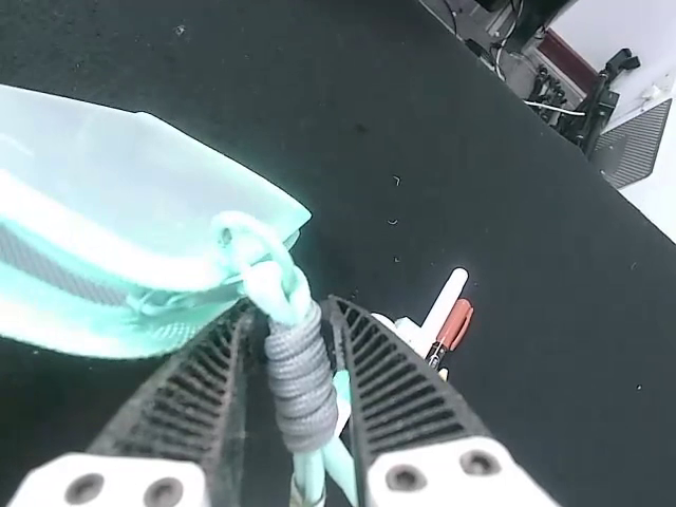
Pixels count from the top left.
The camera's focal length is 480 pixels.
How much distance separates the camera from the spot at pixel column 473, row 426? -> About 87 millimeters.
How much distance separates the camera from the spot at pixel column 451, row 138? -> About 397 millimeters.
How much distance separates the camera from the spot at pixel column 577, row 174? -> About 434 millimeters.
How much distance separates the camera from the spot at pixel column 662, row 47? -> About 1506 millimeters.
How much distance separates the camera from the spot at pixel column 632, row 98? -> About 1450 millimeters.
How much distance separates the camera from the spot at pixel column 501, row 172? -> About 404 millimeters.
